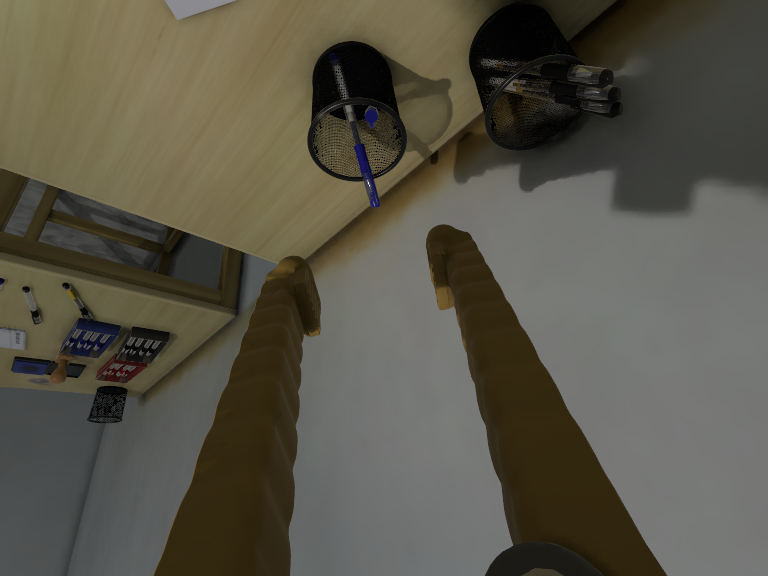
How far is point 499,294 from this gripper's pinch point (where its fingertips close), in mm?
104

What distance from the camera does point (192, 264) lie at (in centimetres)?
132.5

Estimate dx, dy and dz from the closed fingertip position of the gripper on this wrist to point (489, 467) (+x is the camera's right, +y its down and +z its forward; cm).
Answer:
(10.0, 16.6, 9.9)

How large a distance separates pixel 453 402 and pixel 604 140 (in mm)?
280

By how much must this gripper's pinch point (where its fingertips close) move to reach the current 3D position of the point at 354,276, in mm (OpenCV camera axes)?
(-37, -9, 335)

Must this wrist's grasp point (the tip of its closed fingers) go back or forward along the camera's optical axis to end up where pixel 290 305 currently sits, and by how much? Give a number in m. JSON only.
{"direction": "back", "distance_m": 0.049}

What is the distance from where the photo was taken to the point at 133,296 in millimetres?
748

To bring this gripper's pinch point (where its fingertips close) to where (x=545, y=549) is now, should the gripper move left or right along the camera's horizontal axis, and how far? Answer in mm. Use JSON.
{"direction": "right", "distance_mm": 31}

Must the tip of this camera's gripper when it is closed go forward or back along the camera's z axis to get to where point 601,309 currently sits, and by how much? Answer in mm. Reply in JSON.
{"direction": "forward", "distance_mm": 67}

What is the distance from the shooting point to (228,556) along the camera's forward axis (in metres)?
0.068

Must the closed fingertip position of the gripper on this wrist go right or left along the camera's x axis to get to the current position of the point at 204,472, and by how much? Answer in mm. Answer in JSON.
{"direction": "left", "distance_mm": 35}

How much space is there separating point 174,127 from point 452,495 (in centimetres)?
48.4

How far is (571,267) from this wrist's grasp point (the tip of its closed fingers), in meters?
0.195

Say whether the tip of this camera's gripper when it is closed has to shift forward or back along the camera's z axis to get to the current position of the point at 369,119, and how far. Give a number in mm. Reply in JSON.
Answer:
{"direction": "forward", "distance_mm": 56}

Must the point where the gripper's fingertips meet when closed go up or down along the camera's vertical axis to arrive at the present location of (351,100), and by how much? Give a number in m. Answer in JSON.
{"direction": "up", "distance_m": 0.146}

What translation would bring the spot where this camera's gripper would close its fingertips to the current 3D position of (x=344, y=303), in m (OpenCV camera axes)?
(-0.052, 0.032, 0.335)

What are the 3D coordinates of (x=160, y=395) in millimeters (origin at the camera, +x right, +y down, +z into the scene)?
(-688, 331, 1165)

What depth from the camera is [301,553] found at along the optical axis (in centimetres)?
48.4

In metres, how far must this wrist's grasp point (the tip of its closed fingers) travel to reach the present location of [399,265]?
0.268

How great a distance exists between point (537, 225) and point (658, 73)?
0.154 meters
